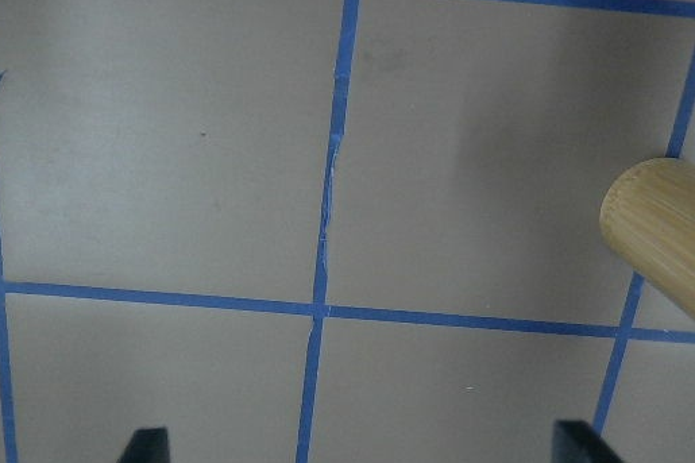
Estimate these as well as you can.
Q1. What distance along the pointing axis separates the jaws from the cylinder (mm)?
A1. 230

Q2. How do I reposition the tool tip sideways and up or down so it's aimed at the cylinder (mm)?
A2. right 206, then up 31

